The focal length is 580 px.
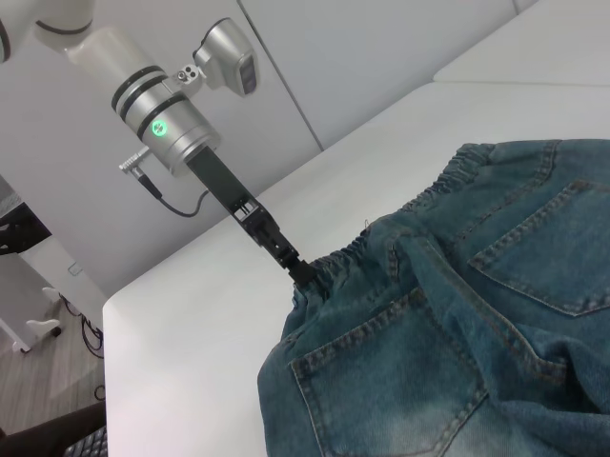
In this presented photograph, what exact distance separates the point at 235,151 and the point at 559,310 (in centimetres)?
61.4

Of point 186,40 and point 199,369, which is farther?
point 186,40

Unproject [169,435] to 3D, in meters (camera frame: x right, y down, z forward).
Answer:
(-0.120, 0.174, 0.491)

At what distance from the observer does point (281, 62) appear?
878 millimetres

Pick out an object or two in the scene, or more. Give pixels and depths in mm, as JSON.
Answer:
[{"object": "gathered waistband", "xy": [381, 243], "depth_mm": 529}]

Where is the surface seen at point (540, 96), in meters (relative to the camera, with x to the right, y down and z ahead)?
(0.263, -0.153, 0.668)

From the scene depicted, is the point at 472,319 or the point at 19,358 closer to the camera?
the point at 472,319

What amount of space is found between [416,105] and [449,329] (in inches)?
20.77

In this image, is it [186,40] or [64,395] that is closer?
[186,40]

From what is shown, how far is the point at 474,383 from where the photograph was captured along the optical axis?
375mm

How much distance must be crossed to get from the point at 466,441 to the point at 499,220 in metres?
0.216

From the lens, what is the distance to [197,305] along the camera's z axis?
0.688 meters

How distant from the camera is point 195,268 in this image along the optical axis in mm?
795

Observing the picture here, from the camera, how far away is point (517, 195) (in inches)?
20.23

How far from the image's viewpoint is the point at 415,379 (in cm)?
40.6

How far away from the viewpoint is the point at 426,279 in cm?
45.9

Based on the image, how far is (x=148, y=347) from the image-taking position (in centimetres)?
66.6

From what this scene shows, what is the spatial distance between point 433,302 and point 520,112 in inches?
12.65
